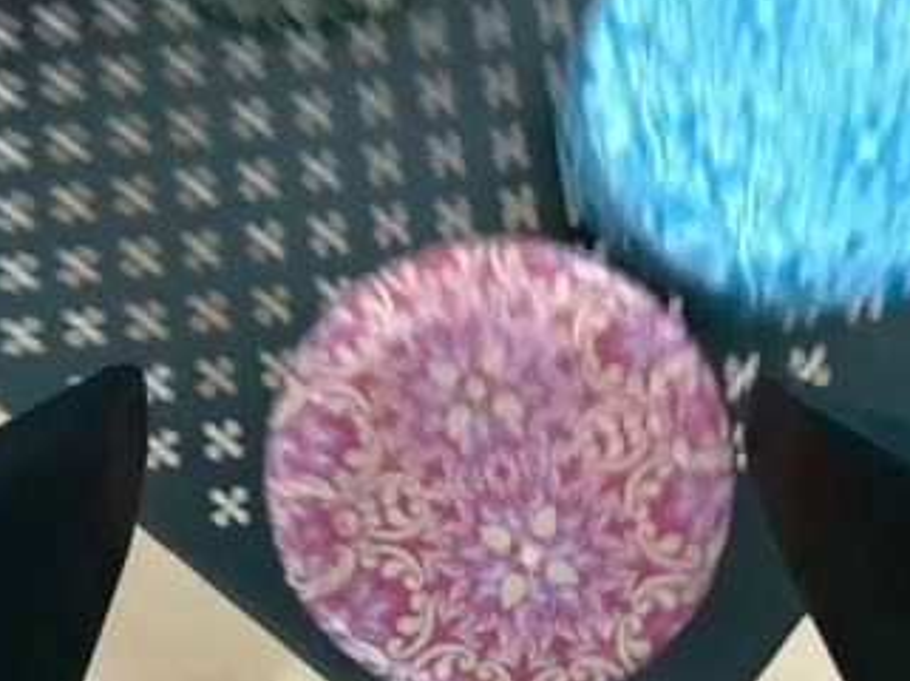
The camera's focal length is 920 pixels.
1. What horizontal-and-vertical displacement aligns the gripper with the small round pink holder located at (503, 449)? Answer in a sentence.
Pointing the fingers straight at the small round pink holder located at (503, 449) calls for a shift of 0.3 inches to the right and 0.4 inches down.
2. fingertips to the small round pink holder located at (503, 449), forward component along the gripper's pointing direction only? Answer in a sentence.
The approach-axis offset between the TCP and the small round pink holder located at (503, 449) is 0.4 inches.
